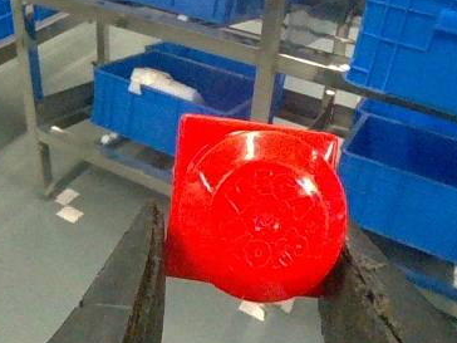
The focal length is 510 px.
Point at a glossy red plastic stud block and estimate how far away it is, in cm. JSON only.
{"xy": [258, 204], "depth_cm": 7.9}
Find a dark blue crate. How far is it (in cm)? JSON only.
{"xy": [147, 118], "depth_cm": 133.2}
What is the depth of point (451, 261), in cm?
107.3
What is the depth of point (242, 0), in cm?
105.9
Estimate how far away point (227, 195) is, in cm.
8.0
